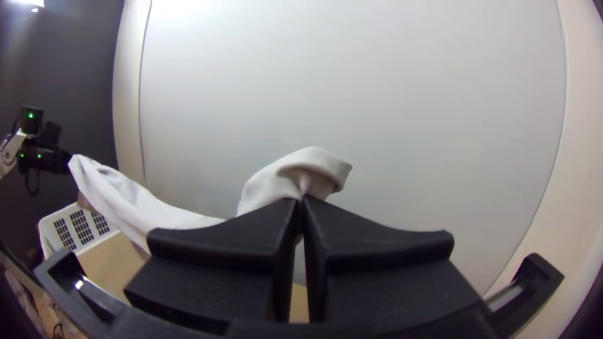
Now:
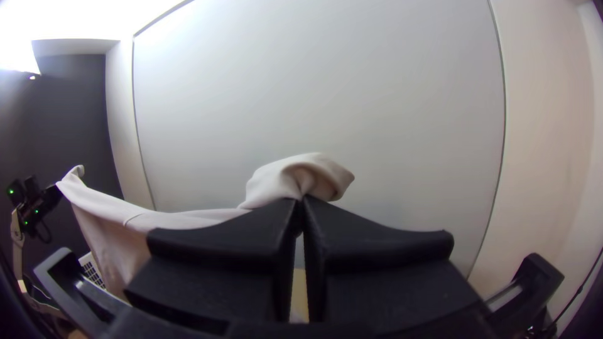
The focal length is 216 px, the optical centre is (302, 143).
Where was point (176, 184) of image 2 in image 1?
[174, 153]
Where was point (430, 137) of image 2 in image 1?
[485, 173]
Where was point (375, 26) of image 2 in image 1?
[458, 25]
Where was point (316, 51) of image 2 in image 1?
[382, 33]
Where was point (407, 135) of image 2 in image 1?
[463, 164]
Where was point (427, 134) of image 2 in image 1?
[483, 168]
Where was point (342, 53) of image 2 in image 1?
[414, 44]
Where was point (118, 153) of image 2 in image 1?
[121, 104]
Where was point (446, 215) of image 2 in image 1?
[469, 259]
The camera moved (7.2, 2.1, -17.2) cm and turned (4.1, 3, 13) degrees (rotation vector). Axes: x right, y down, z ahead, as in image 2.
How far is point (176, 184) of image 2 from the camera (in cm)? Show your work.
Match in image 1: (174, 153)
Lens distortion: too large to triangulate
Depth by eye ≈ 101.2 cm
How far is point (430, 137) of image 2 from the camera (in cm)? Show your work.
Match in image 1: (485, 173)
Lens distortion: too large to triangulate
Depth by eye ≈ 64.6 cm
